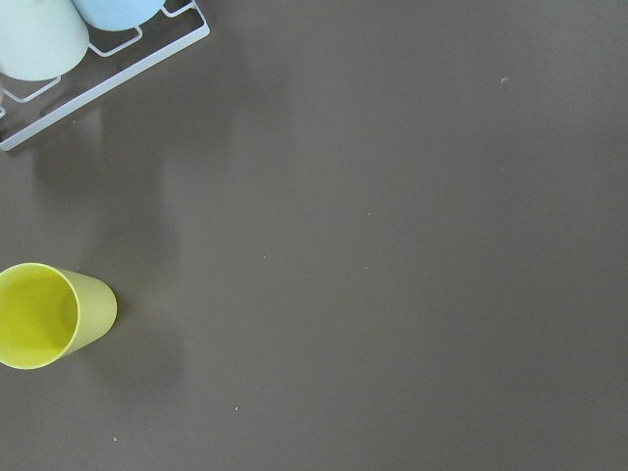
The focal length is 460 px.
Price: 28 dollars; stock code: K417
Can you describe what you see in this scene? A yellow cup lies on its side on a plain dark grey surface, near the left edge. In the upper left corner there is part of a white rack with a whitish and a light blue cup-like item on it. The rest of the surface is mostly empty, with a few tiny specks.
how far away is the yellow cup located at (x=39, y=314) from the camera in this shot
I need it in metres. 0.382
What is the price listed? 28 dollars
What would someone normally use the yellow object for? Holding drinks
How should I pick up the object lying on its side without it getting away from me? Grip it gently so it doesn't roll
